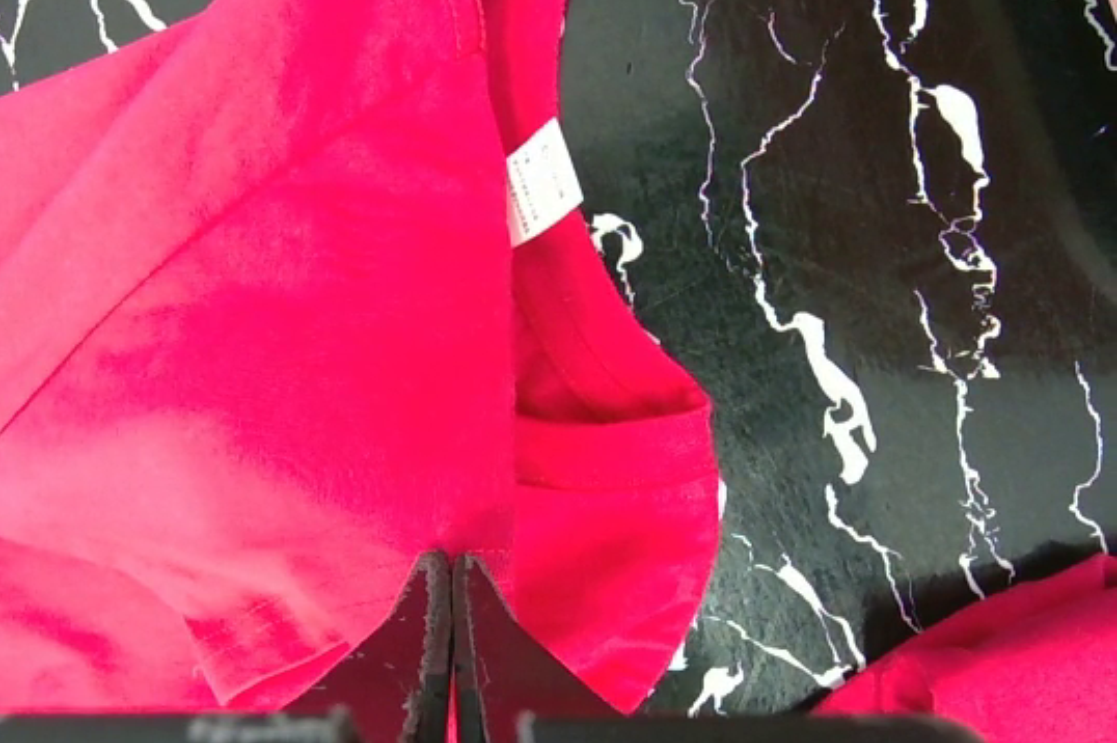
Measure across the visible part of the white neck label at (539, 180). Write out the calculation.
Actual span ~ 2.0 cm
Edges: (510, 190), (573, 170)
Apparent span = sqrt((573 - 510)**2 + (190 - 170)**2) = 66 px
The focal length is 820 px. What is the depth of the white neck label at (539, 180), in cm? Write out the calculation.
Distance = focal length * actual span / apparent span = 820 * 2.0 / 66 = 24.8 cm
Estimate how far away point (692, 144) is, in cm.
23.8
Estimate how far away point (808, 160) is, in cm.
23.5
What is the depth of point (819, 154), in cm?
23.4
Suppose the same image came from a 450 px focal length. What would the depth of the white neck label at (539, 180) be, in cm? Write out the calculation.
Distance = focal length * actual span / apparent span = 450 * 2.0 / 66 = 13.6 cm
